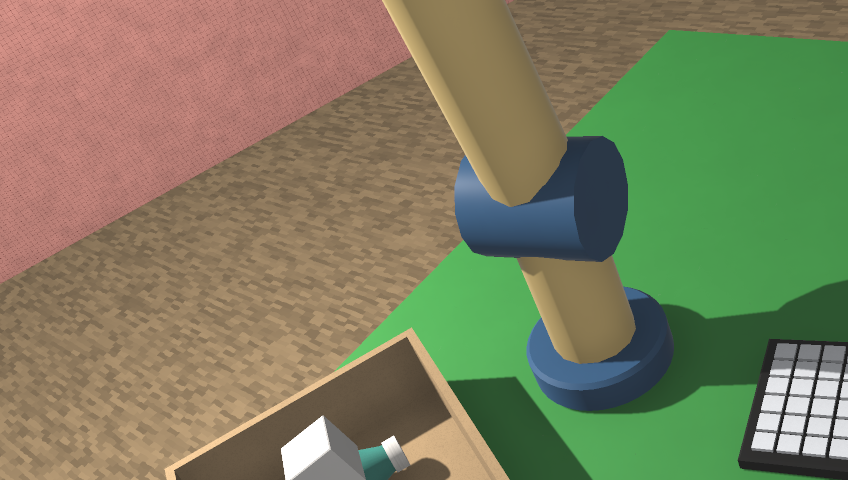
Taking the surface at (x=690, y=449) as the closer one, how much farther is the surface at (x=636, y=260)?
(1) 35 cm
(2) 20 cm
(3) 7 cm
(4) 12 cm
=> (2)
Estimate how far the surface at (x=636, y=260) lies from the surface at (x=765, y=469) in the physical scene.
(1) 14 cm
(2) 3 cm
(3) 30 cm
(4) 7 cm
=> (3)
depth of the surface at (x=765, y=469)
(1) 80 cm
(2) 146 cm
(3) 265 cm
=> (1)
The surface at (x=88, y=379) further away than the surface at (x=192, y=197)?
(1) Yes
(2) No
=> (2)
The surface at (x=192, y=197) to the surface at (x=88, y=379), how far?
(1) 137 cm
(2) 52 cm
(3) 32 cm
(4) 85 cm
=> (4)
